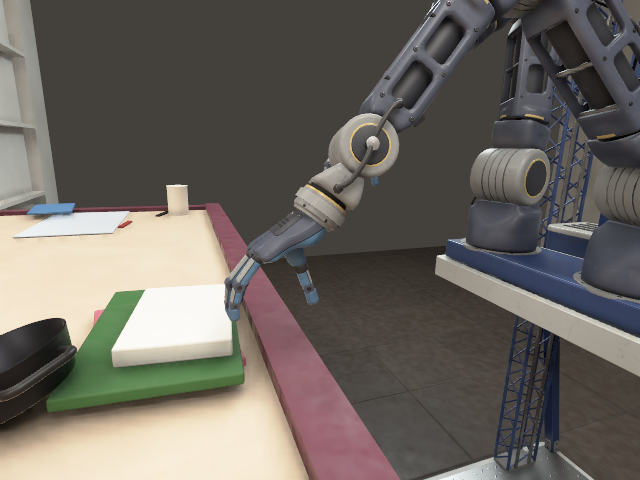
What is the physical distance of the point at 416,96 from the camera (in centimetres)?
43.3

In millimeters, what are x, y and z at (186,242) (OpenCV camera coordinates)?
(-450, 8, 1256)

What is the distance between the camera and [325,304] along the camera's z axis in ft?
9.49

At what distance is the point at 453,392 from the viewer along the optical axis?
6.118ft

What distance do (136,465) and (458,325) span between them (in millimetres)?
2524

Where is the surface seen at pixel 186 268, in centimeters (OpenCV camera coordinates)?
(-35.3, 7.5, 98.7)

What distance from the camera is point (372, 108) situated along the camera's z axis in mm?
416

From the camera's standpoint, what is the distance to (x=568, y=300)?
1.955ft

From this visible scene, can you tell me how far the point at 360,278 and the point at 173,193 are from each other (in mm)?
2155

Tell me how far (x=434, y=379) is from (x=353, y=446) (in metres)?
1.77

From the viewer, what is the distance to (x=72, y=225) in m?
1.44

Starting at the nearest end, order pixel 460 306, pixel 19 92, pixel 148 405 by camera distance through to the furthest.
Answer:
1. pixel 148 405
2. pixel 19 92
3. pixel 460 306

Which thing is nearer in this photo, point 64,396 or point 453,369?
point 64,396

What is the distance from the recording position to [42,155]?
7.924 feet

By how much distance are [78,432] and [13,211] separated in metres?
1.68

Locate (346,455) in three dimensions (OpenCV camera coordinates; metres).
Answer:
(0.026, 0.209, 0.362)

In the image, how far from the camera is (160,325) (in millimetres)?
537

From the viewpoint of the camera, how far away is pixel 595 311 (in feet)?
1.83

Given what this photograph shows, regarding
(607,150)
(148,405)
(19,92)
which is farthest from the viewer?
(19,92)

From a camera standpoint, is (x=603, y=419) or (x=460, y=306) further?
(x=460, y=306)

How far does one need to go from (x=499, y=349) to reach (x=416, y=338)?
49.4 centimetres

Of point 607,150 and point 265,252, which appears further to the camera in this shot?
point 607,150

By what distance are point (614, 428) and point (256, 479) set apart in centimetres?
196.2
